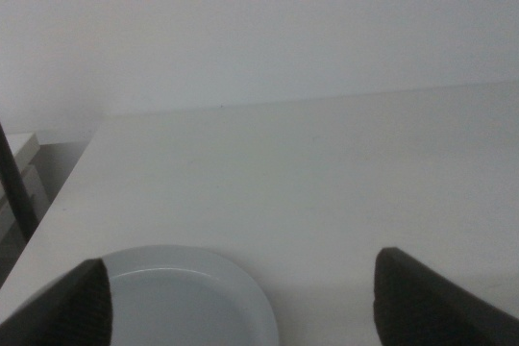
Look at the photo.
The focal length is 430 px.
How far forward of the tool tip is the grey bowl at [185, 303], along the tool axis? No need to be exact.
About 0.16 m.

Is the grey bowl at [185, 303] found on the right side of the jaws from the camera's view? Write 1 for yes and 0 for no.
0

